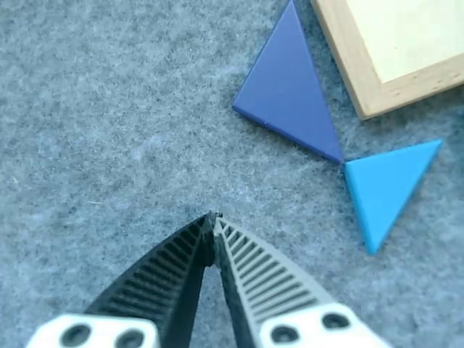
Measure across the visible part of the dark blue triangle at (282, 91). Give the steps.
Real span ≈ 3.2 cm
Endpoints: (234, 107), (318, 80)
Span in pixels = √((318 - 234)² + (107 - 80)²) = 88 px
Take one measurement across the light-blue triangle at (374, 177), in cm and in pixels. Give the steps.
Real span ≈ 2.3 cm
Endpoints: (348, 162), (408, 198)
Span in pixels = √((408 - 348)² + (198 - 162)²) = 70 px
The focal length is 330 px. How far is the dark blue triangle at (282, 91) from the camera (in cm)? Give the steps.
Distance = focal length × real span / span in pixels = 330 × 3.2 / 88 = 12.0 cm
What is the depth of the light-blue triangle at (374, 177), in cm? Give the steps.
Distance = focal length × real span / span in pixels = 330 × 2.3 / 70 = 10.8 cm
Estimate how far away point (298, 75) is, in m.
0.122
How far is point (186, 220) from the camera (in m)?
0.135
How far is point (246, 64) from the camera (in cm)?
13.5
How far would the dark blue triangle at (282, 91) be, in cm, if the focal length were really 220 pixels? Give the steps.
Distance = focal length × real span / span in pixels = 220 × 3.2 / 88 = 8.0 cm
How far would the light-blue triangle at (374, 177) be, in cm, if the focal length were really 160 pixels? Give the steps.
Distance = focal length × real span / span in pixels = 160 × 2.3 / 70 = 5.3 cm
